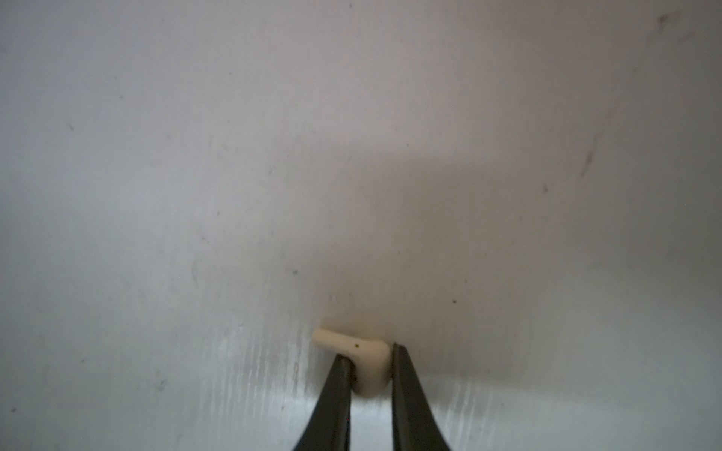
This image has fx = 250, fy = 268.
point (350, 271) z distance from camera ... 0.097 m
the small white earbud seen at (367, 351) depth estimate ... 0.094 m
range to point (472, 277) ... 0.096 m
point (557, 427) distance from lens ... 0.099 m
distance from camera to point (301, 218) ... 0.094 m
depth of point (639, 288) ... 0.094 m
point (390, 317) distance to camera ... 0.099 m
